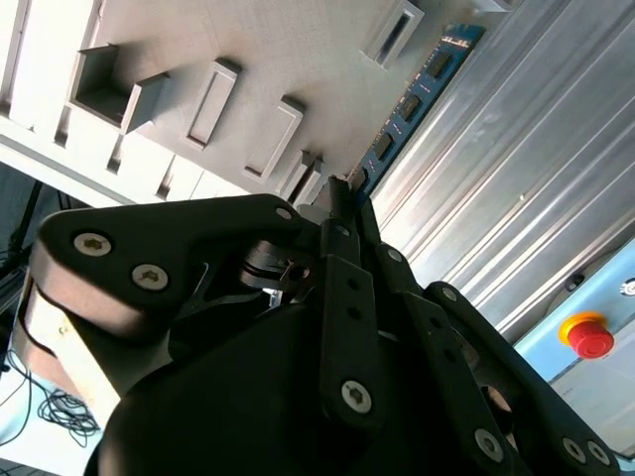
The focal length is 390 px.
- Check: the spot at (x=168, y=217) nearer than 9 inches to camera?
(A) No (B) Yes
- (B) Yes
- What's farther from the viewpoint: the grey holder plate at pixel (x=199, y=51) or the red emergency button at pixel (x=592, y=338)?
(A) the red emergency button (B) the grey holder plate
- (A) the red emergency button
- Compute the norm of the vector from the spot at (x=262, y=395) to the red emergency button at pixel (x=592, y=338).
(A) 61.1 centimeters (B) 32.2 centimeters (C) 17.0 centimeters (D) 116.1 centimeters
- (B) 32.2 centimeters
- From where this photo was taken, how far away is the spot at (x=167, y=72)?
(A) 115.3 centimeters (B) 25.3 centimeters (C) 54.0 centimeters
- (B) 25.3 centimeters
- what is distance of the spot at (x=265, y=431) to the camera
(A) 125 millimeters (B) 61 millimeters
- (B) 61 millimeters
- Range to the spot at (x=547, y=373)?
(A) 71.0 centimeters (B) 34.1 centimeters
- (B) 34.1 centimeters
